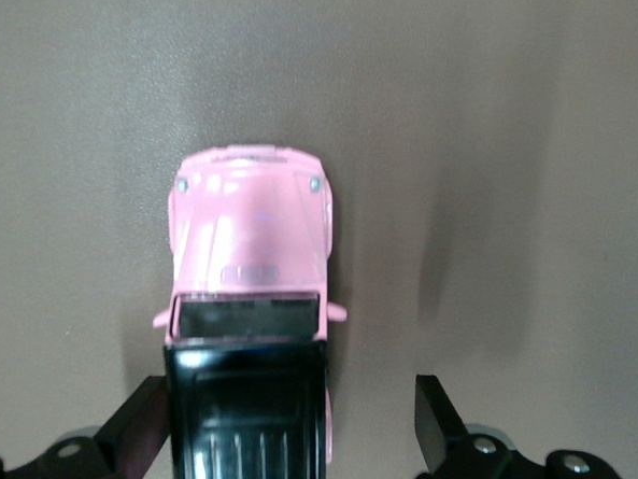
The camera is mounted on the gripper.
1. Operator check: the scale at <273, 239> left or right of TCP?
no scale in view
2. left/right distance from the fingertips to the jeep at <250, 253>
1.1 centimetres left
